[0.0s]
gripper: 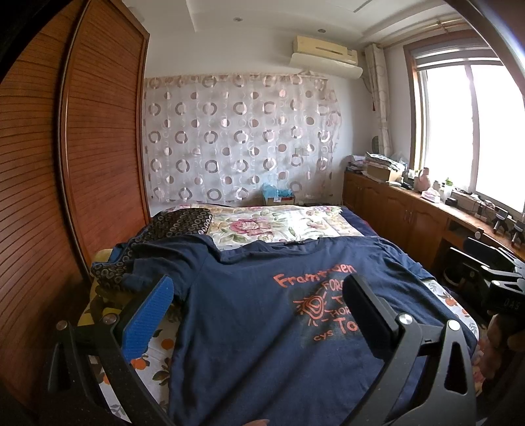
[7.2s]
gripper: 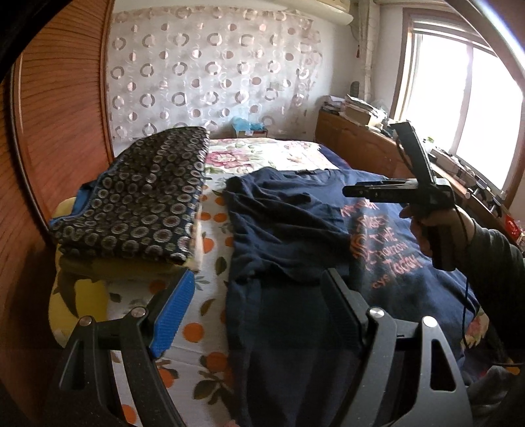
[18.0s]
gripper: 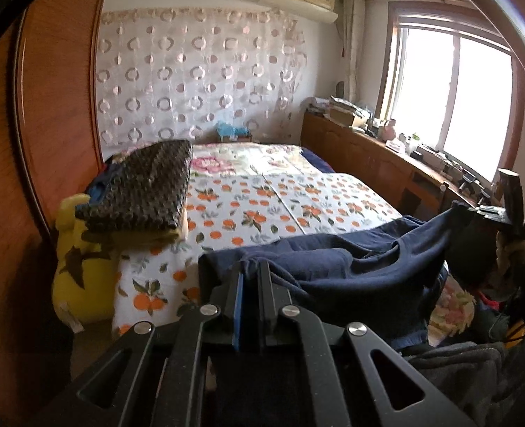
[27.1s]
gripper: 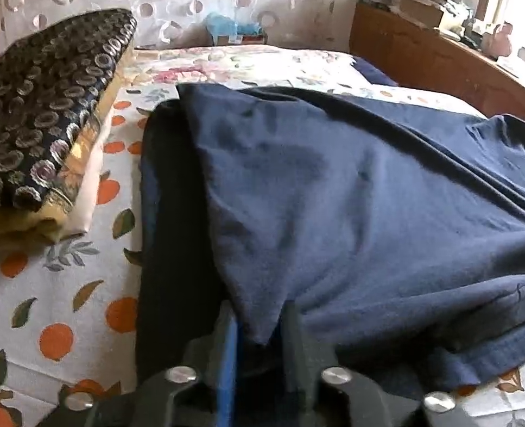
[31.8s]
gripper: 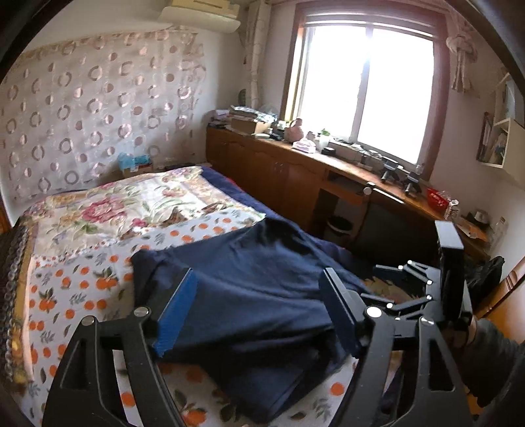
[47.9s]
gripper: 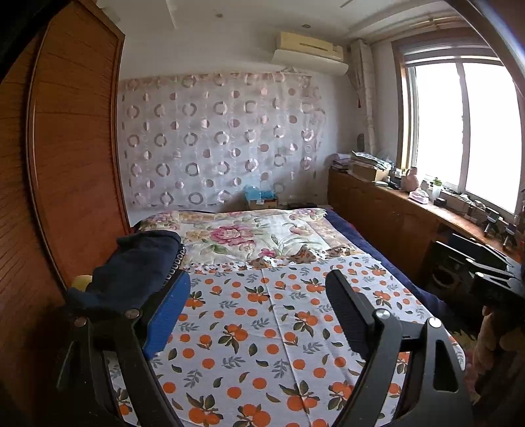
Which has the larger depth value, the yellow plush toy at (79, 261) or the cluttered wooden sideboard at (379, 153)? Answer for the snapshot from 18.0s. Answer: cluttered wooden sideboard
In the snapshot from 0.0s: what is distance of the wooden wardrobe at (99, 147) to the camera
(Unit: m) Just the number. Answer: 0.65
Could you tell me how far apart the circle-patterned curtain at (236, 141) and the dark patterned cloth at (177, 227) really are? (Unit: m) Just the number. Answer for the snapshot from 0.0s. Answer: 1.76
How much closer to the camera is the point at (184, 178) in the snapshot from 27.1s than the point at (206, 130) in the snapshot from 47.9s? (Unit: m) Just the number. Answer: 1.59
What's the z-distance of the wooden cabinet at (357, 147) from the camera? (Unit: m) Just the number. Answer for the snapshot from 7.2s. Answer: 1.65
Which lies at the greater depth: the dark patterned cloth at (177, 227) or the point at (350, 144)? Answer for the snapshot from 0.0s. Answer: point at (350, 144)
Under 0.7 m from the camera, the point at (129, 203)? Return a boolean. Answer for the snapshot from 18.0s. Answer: true
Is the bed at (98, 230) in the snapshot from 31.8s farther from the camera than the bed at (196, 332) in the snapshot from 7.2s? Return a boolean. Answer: true
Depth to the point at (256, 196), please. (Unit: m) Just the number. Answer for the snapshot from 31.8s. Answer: 1.84
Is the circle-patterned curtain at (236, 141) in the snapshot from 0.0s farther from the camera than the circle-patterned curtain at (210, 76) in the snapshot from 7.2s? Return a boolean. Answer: true
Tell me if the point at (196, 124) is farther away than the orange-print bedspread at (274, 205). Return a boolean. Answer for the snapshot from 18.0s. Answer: true
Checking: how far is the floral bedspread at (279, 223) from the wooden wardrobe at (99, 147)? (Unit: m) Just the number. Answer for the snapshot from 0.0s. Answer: 1.12
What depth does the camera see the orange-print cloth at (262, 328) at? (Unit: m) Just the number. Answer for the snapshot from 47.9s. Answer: 0.32
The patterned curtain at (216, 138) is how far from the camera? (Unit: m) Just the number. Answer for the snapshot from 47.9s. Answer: 1.87
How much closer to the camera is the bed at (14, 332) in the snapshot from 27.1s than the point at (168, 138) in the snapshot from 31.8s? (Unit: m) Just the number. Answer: 1.67
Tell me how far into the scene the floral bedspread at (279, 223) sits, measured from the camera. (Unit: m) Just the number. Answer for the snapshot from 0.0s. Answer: 1.31
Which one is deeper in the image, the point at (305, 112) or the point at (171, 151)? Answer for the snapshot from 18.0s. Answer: point at (305, 112)
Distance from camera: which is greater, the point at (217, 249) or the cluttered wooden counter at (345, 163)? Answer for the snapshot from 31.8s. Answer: cluttered wooden counter at (345, 163)
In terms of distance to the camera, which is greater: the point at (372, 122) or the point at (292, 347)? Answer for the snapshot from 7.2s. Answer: point at (372, 122)
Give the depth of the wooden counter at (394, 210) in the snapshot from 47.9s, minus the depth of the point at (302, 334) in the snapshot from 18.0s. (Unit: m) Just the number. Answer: 1.32
